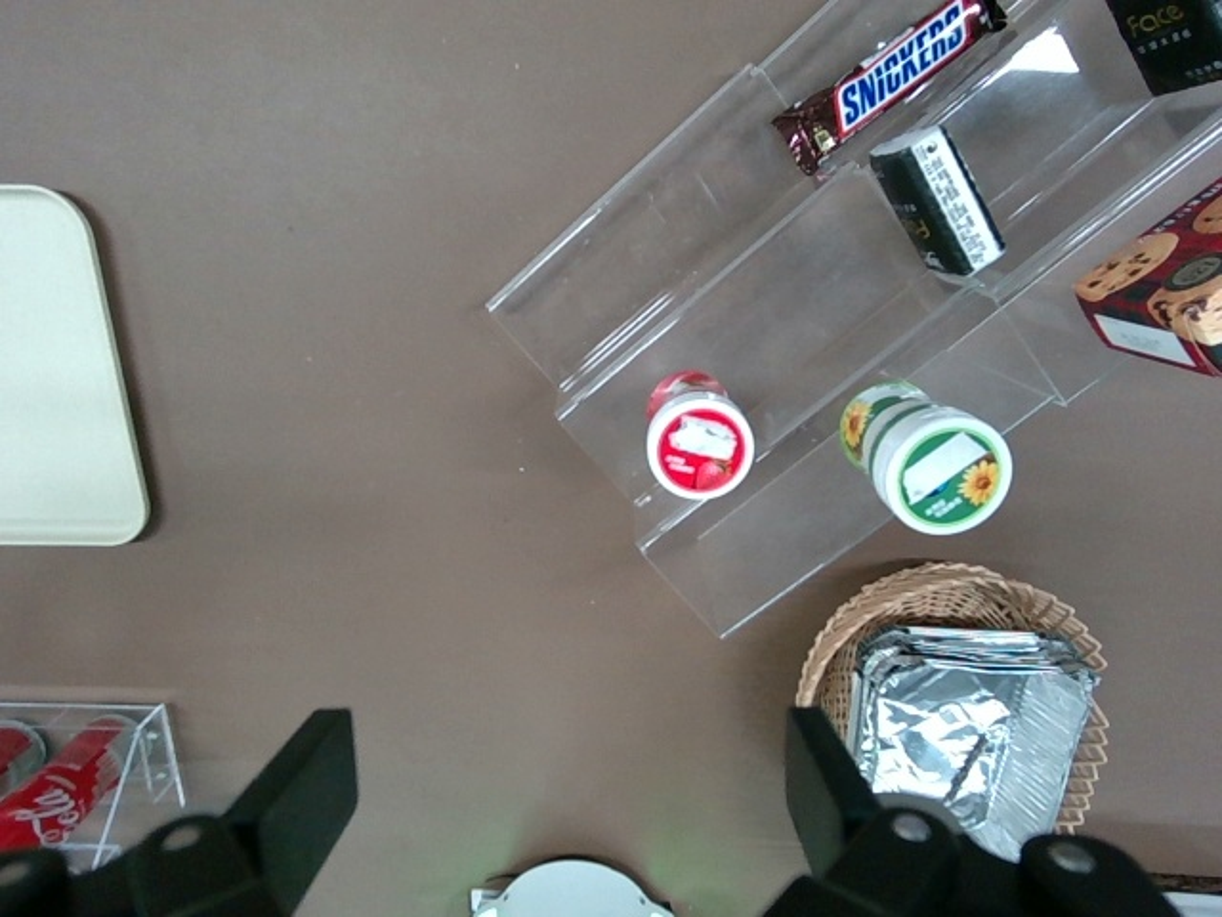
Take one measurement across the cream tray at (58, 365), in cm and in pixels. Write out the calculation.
Real size ~ 26.3 cm
Edges: (75, 203), (75, 545)
Apparent size = 545 - 203 = 342 px
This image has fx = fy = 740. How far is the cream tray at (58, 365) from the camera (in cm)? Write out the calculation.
Distance from the camera = focal length * real size / apparent size = 740 * 26.3 / 342 = 56.9 cm
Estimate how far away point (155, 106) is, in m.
0.487
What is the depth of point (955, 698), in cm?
53.1
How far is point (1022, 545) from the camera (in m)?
0.574
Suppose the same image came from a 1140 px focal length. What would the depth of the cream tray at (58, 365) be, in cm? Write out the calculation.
Distance from the camera = focal length * real size / apparent size = 1140 * 26.3 / 342 = 87.7 cm
